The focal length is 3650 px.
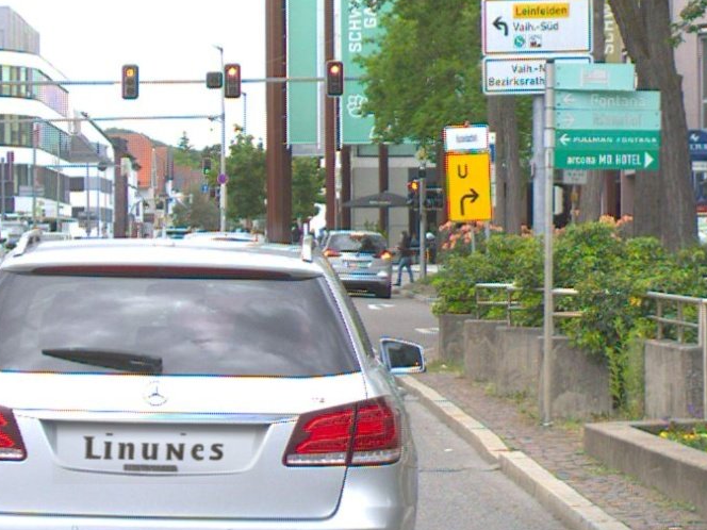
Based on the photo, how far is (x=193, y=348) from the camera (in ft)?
39.7

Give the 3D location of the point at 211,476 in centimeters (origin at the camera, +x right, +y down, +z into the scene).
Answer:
(-46, 68, 1183)

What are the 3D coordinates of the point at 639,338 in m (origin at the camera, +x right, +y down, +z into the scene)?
(2.21, 0.57, 28.32)

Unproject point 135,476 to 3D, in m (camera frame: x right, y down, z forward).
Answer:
(-0.71, 0.69, 11.93)

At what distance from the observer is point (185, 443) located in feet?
39.3

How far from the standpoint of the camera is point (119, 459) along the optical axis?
473 inches

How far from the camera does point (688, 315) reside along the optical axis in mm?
27718

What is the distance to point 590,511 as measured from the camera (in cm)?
1990

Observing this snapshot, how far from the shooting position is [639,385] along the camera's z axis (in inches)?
1121

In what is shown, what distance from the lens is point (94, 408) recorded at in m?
11.9

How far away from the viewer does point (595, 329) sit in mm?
32679

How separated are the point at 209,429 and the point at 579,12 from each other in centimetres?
3741

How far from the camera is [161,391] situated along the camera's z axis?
12.0m
